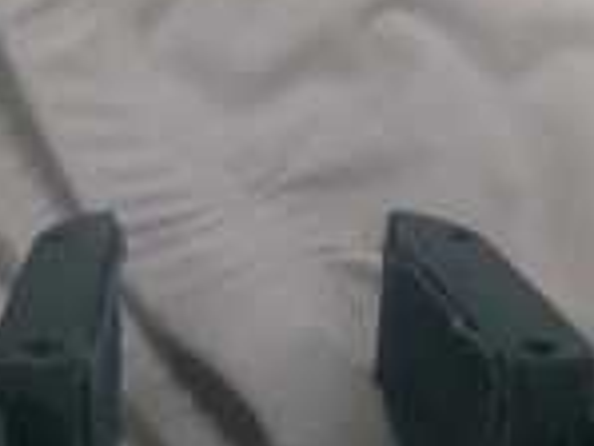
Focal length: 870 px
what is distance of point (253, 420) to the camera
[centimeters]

11.2 centimeters

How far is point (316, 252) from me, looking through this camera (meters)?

0.138 meters

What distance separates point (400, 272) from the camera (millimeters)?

96 millimeters

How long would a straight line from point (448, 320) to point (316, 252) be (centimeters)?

5.5 centimeters

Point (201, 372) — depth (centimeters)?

11.7 centimeters

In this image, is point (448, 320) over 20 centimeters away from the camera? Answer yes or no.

no

